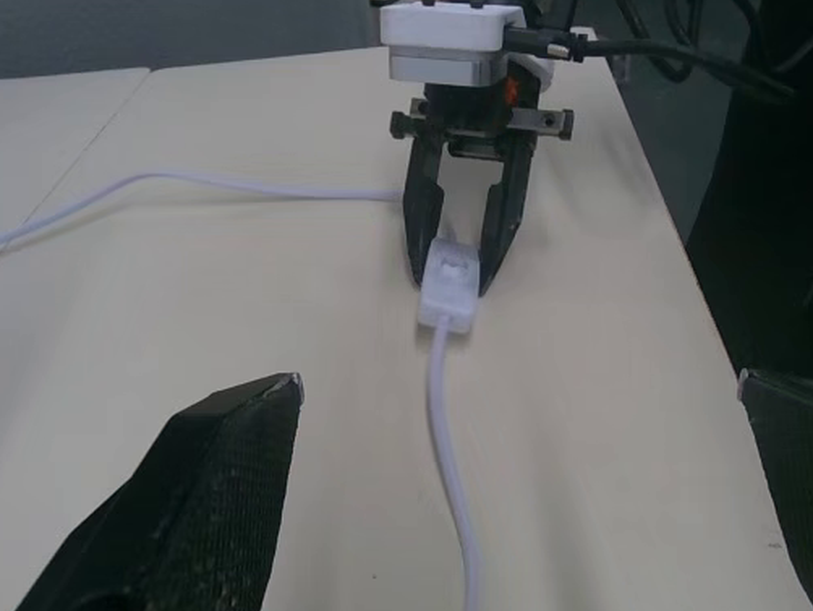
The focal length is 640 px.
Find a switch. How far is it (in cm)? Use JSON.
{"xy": [447, 292], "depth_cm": 28.6}
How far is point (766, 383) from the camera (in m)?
0.094
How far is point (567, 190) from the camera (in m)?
0.362
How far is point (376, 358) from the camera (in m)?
0.283
